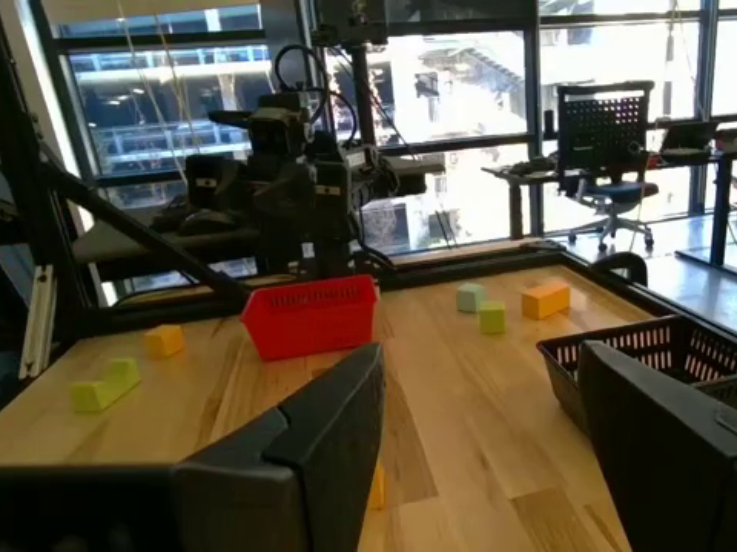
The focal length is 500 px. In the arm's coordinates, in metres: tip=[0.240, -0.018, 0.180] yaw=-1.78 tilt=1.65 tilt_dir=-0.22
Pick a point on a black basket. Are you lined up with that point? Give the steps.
Black basket: pixel (679, 347)
Where the gripper would land if lowered straight down: below the picture
Error right in the picture ≈ 0.200 m
Error up in the picture ≈ 0.332 m
Picture right, in the arm's axes = (cos(yaw), sin(yaw)) = (cos(-1.78), sin(-1.78)) = (-0.208, -0.978)
Picture up, in the arm's axes = (-sin(yaw), cos(yaw)) = (0.978, -0.208)
Move = error right * picture right + error up * picture up = 0.200 * (-0.208, -0.978) + 0.332 * (0.978, -0.208) = (0.283, -0.265) m
Target = tip + move = (0.240, -0.018) + (0.283, -0.265) = (0.523, -0.283) m
Length of the move = sqrt(0.283^2 + (-0.265)^2) = 0.388 m
Lined up (within 0.02 m)? 0.388 >= 0.02, so no
